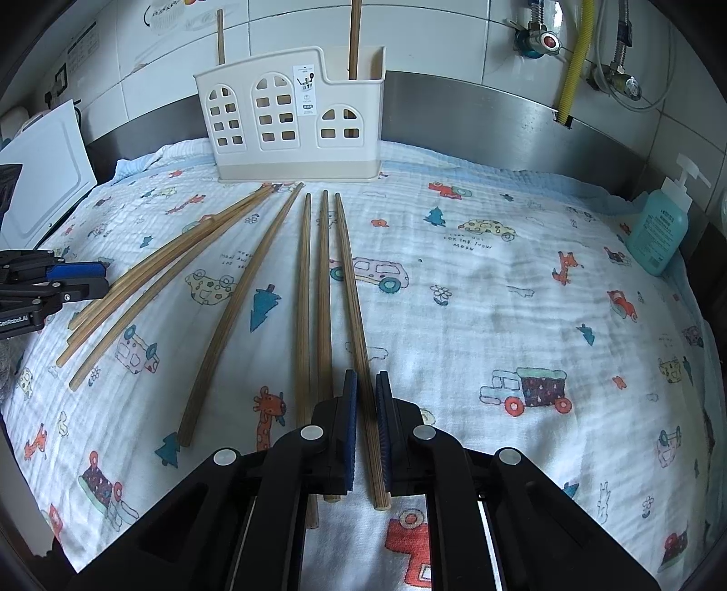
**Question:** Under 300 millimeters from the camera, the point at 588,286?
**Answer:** yep

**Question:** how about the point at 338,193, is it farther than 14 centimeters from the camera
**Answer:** yep

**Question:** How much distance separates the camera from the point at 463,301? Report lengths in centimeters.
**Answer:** I'd estimate 16.2 centimeters.

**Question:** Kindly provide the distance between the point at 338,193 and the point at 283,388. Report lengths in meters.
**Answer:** approx 0.185 meters

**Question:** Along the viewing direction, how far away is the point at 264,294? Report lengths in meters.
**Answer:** It's about 0.162 meters away.

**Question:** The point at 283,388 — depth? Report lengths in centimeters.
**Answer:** About 12.7 centimeters from the camera.

